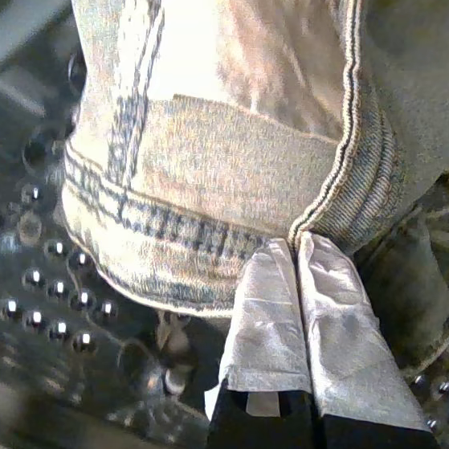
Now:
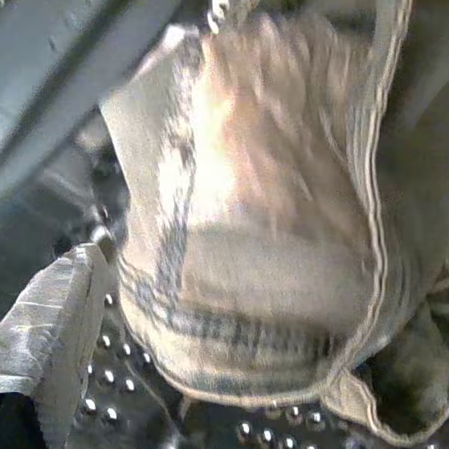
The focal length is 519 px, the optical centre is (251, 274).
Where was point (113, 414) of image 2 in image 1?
[86, 339]
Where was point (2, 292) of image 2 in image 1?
out of view
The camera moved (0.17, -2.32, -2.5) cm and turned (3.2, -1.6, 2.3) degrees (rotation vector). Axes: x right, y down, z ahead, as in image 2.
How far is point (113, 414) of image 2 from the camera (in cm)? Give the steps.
Same point in image 1: (86, 339)
Lens distortion: small
Corrected for the turn = (86, 339) rotated by (-3.2, 1.6, -2.3) degrees = (104, 374)
Parallax in y = 374 - 414 = -40 px
Pixels from centre = 374 - 274 = 100 px
Depth = (focal length * move down - pixels from centre * move ahead) / parallax = (519 * (-2.32) - 100 * (-2.5)) / (-40) = (-1204.08 - (-250)) / (-40) = -954.08 / (-40) = 23.9 cm
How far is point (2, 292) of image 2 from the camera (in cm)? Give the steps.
Same point in image 1: out of view, so can't triangulate
Estimated depth: about 24.5 cm
